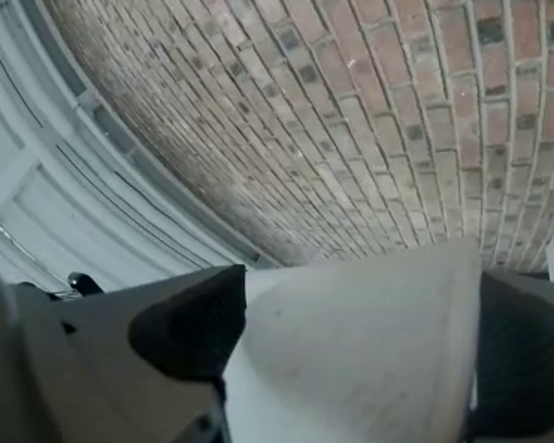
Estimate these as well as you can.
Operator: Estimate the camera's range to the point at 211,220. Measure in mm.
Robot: approximately 1631 mm
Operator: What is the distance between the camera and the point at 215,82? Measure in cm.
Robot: approximately 54.7 cm
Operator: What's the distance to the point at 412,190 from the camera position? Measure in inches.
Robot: approximately 21.2 in
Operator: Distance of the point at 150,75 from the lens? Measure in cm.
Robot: approximately 66.0 cm
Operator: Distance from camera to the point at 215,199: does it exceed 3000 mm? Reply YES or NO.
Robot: NO
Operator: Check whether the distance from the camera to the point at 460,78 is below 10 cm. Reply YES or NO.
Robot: NO
